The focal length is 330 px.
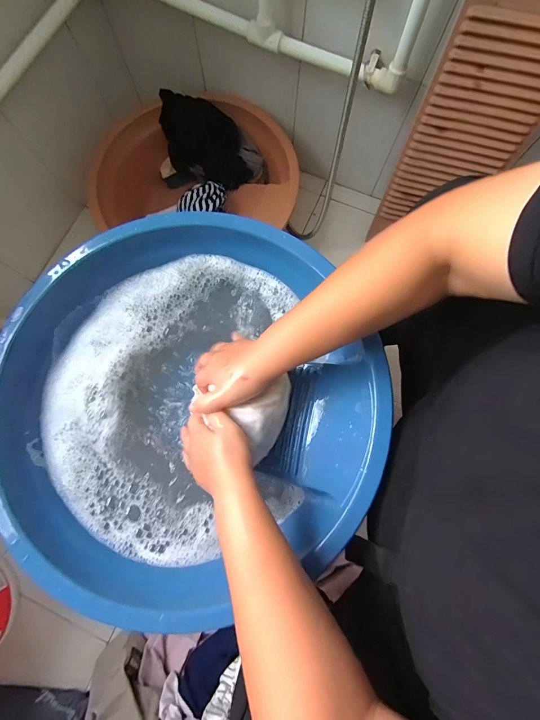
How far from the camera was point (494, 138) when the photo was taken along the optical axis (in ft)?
1.924

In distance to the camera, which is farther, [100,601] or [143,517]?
[143,517]

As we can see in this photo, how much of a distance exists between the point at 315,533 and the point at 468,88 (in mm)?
712

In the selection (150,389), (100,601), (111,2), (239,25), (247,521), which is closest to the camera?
(247,521)

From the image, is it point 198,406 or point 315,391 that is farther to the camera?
point 315,391

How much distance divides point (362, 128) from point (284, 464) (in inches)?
32.15

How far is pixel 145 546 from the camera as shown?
1.349 ft

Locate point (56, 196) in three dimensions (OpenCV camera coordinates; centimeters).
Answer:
(-53.7, -40.9, 82.2)

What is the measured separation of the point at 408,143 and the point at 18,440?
818mm

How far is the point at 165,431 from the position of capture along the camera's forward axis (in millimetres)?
467

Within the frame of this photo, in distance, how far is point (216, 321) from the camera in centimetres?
49.8

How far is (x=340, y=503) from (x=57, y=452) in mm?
368

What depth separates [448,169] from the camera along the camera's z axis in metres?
0.662

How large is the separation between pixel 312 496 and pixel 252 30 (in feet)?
2.743

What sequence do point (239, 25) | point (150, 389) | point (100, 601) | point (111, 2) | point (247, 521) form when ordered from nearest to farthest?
point (247, 521)
point (100, 601)
point (150, 389)
point (239, 25)
point (111, 2)

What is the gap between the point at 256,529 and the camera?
295 mm

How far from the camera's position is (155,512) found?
0.424 m

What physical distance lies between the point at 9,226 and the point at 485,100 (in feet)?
3.340

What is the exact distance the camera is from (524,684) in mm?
156

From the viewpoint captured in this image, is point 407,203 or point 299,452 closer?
point 299,452

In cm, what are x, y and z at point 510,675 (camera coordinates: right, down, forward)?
(11.9, 15.5, 16.1)

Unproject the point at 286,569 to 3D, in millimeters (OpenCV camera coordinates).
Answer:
(14, 179, 279)

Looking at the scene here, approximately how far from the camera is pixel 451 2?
0.533 m
